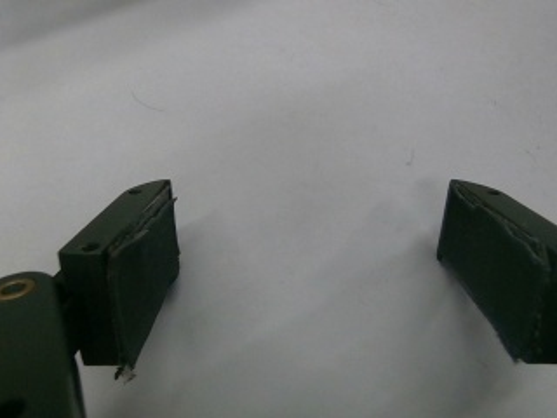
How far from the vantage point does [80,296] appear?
0.208ft

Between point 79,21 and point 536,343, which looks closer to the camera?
point 536,343

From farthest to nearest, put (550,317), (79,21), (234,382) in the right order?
(79,21) → (234,382) → (550,317)

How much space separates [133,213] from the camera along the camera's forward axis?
76 millimetres

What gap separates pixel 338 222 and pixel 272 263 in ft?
0.076

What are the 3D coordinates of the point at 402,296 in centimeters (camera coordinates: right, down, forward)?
(3.4, 2.4, 10.2)

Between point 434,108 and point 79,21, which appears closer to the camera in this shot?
point 434,108

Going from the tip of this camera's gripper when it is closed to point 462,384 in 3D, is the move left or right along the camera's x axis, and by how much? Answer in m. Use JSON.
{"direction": "right", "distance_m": 0.034}

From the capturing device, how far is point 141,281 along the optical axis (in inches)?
2.95

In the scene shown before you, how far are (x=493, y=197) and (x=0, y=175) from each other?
5.60 inches

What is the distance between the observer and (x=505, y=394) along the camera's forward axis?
0.090 metres

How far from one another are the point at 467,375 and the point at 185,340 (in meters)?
0.072

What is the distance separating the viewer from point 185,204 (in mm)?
116

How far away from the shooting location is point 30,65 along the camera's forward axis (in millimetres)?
144

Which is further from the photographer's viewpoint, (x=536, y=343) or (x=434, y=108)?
(x=434, y=108)

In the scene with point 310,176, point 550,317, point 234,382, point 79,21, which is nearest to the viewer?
point 550,317

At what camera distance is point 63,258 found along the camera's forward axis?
62mm

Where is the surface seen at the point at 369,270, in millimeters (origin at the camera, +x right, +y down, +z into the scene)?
(26, 17, 105)

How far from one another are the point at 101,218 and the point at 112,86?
83mm

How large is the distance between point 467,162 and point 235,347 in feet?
0.298

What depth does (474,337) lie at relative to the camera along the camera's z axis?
0.317ft

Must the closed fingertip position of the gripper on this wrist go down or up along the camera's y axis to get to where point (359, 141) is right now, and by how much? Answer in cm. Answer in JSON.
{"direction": "up", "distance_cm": 3.0}

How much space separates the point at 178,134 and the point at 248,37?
52 millimetres

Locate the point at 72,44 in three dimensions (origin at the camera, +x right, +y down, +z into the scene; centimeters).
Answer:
(-8.1, -6.4, 14.8)

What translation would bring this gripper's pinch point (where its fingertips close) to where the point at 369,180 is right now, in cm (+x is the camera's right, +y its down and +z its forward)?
(1.7, -1.7, 0.5)

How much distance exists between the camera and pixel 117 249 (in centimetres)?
6.6

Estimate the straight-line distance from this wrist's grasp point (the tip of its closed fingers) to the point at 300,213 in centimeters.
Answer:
0.8
